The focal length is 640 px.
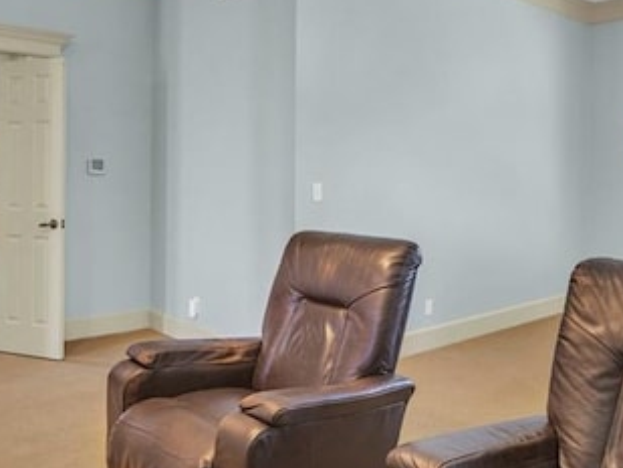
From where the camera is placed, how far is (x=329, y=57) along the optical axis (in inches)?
153

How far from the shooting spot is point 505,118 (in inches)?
203

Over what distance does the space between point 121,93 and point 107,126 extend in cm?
28

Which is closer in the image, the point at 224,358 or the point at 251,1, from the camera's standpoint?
the point at 224,358

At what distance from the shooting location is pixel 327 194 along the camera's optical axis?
3963 mm

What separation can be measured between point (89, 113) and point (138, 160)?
0.51m

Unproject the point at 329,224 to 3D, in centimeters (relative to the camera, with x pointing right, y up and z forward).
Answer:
(12, 7, 397)

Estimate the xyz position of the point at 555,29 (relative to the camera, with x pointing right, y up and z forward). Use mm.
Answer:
(2242, 1880, 5580)

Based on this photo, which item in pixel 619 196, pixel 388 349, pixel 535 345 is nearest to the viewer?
pixel 388 349

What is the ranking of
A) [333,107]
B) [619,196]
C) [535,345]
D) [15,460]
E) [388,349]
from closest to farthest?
[388,349] < [15,460] < [333,107] < [535,345] < [619,196]

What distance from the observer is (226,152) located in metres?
4.37

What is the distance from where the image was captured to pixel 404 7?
4276mm

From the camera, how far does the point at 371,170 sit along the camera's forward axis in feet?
13.7

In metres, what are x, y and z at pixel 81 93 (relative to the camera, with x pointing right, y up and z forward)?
(-1.70, 1.06, 4.82)

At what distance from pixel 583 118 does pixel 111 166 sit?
434 centimetres

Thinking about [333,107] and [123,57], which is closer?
[333,107]

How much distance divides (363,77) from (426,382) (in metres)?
1.96

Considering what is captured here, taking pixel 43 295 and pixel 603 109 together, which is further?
pixel 603 109

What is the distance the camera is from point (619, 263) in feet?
5.67

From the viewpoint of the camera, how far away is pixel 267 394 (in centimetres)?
194

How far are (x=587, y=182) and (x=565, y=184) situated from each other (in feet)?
1.29

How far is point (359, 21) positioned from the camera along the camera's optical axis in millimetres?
4019

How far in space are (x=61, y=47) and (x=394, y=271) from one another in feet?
11.4
